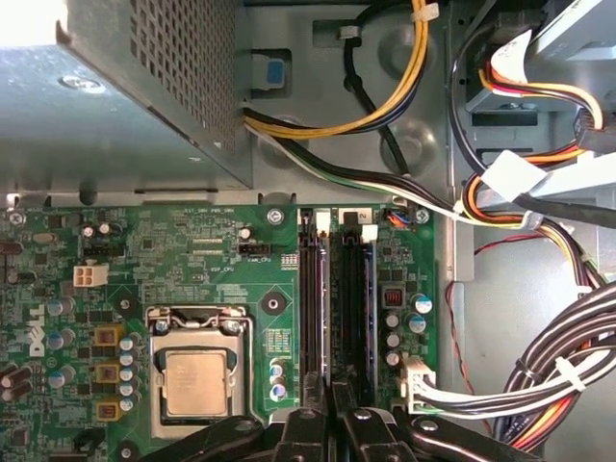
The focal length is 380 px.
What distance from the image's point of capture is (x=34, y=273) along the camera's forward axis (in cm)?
19.4

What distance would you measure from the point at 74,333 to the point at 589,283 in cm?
23.7

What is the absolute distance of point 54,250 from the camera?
194 millimetres

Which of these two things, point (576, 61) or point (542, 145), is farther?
point (542, 145)

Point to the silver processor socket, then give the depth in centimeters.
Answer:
[194,380], 18.6 centimeters

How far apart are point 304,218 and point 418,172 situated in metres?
0.07

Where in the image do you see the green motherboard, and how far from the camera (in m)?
(192, 261), 0.193 m

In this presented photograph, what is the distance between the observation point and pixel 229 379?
18.6cm

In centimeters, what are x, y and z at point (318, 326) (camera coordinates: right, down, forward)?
(0.5, 4.3, 17.9)

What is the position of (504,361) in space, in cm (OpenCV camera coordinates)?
(10.7, 6.8, 20.5)

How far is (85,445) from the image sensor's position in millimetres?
184

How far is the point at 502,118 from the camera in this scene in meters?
0.20

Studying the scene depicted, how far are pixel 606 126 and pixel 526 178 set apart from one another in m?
0.03

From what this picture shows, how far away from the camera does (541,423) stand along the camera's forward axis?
13.7 centimetres

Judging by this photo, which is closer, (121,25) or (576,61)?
(121,25)

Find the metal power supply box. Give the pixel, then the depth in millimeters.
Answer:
(145, 95), 75 millimeters

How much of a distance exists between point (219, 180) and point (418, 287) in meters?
0.11

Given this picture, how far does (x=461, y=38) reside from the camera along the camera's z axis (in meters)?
0.20

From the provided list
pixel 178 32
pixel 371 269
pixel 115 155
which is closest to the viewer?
pixel 178 32

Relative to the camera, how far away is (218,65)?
134mm
